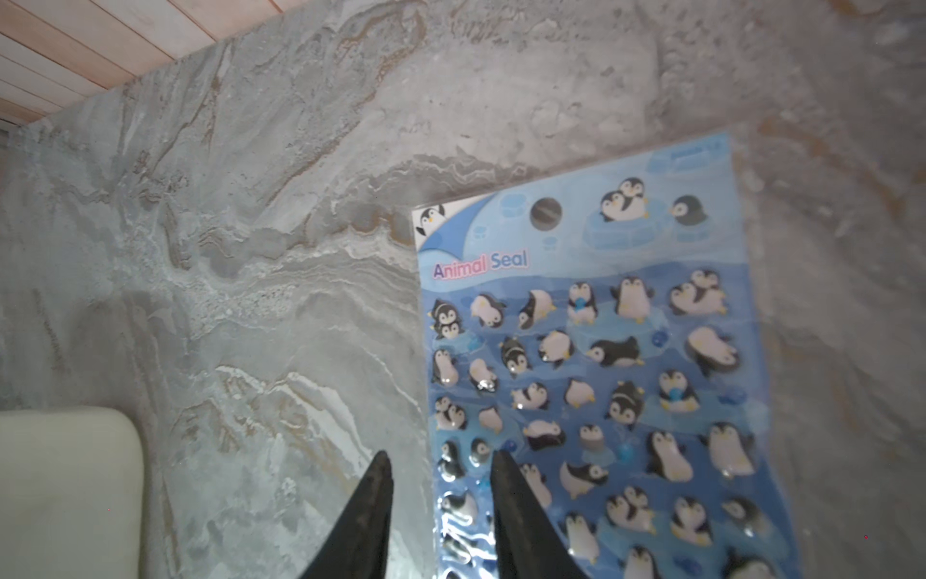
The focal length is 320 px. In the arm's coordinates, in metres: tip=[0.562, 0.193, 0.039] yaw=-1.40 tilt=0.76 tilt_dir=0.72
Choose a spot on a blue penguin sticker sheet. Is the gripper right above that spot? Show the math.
Blue penguin sticker sheet: at (601, 376)
Going straight down, the gripper lands at: (474, 452)
Error right in the image ~ 0.041 m
Error up in the image ~ 0.026 m
Image right, in the arm's axes = (cos(yaw), sin(yaw)) = (cos(-1.40), sin(-1.40)) = (0.170, -0.985)
Image up, in the arm's axes = (-sin(yaw), cos(yaw)) = (0.985, 0.170)
Move = error right * image right + error up * image up = 0.041 * (0.170, -0.985) + 0.026 * (0.985, 0.170) = (0.033, -0.036) m
New position = tip + move = (0.562, 0.193) + (0.033, -0.036) = (0.595, 0.157) m
Distance to move = sqrt(0.033**2 + (-0.036)**2) = 0.049 m
Lined up (within 0.02 m)? 0.049 >= 0.02, so no
